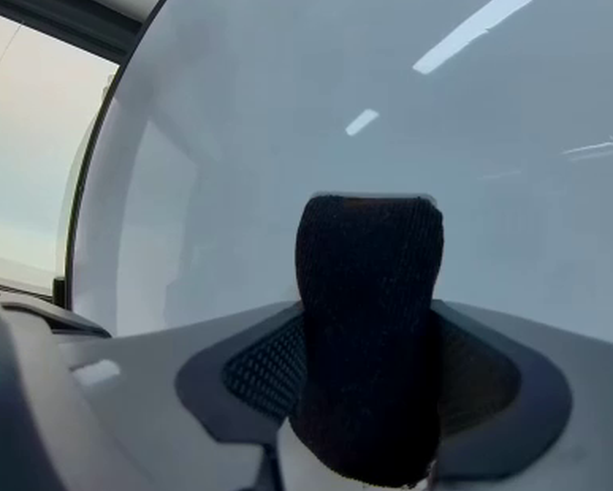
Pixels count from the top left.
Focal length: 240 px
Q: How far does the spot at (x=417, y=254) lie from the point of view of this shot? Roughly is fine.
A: 3 inches.
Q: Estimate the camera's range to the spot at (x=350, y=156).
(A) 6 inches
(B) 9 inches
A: A
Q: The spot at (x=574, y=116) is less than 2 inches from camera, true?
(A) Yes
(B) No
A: B
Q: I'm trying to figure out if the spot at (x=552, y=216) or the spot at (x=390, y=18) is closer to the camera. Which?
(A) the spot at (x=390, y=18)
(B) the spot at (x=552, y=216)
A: B
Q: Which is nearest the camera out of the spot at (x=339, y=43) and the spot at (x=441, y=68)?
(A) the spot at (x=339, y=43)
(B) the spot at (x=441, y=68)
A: B
